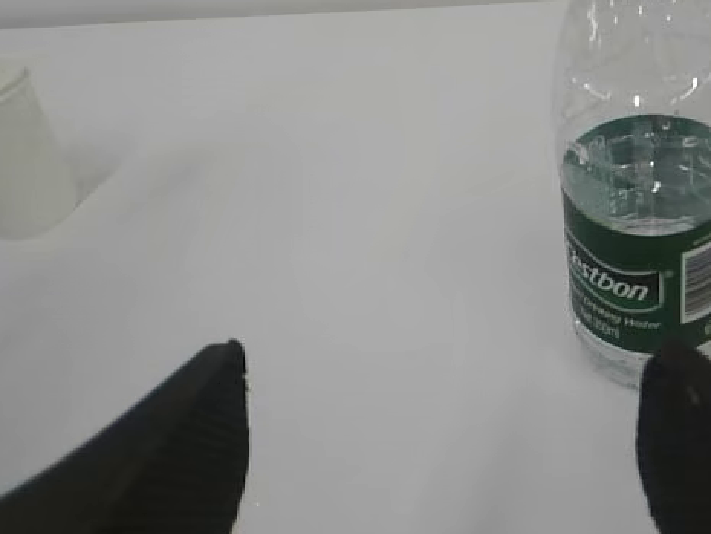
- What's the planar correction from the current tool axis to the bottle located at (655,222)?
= 0.067 m to the right, then 0.023 m down
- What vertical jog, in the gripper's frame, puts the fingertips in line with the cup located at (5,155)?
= 0.063 m down
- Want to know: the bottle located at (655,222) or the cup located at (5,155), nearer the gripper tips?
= bottle
